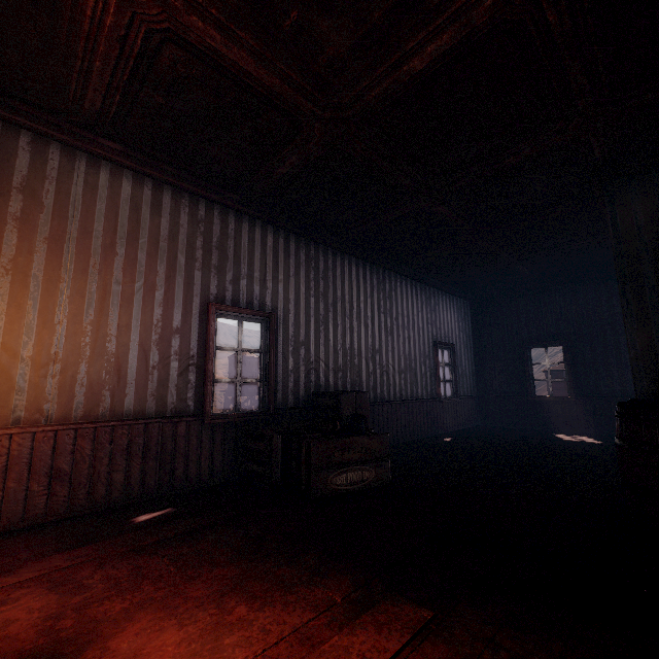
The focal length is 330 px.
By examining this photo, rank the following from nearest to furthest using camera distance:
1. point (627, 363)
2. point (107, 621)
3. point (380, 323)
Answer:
point (107, 621) → point (380, 323) → point (627, 363)

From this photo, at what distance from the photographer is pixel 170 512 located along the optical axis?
322 centimetres

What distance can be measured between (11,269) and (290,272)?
3.35 meters

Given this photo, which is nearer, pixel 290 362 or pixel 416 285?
pixel 290 362

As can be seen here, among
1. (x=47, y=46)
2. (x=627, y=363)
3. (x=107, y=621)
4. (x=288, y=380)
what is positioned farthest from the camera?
(x=627, y=363)

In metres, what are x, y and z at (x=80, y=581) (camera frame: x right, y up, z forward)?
(-1.58, -1.60, 2.09)

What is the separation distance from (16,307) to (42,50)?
2.19m

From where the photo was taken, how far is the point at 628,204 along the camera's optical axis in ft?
13.3

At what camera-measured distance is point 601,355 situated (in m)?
7.95

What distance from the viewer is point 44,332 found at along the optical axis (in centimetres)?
320

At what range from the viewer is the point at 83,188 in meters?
3.57

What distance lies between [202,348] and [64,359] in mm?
1398

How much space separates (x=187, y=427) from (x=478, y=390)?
28.3 ft

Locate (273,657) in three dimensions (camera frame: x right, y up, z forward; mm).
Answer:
(-253, -1481, 1488)

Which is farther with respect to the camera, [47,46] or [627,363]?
[627,363]

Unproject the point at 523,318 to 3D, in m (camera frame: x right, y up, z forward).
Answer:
(5.45, 0.30, 9.26)

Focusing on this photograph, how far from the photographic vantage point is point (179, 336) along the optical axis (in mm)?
4078

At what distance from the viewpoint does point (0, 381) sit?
2.94 meters

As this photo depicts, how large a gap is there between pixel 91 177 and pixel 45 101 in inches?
27.7

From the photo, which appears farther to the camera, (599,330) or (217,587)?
(599,330)

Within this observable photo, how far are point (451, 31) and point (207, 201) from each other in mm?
3353

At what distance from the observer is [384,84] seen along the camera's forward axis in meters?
3.06

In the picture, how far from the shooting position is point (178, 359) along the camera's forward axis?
4.04m
